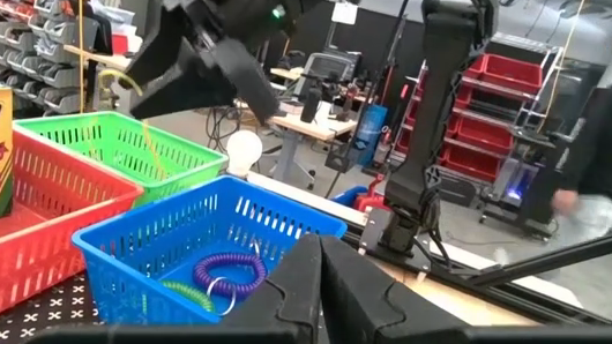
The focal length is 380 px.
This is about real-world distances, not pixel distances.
The distance of the point at (534, 106) from the point at (439, 296) is about 3.9 m.
Measured in 3D, the distance from the point at (506, 83) to the point at (295, 89) is 2.4 m.
Checking the point at (506, 83) against the point at (32, 32), the farther from the camera turns out to be the point at (506, 83).
The point at (139, 238) and the point at (32, 32) sit about 3.1 m from each other.
The image puts the point at (534, 106) at a depth of 3.9 m.
In camera coordinates, the point at (439, 296) has a depth of 0.6 m.
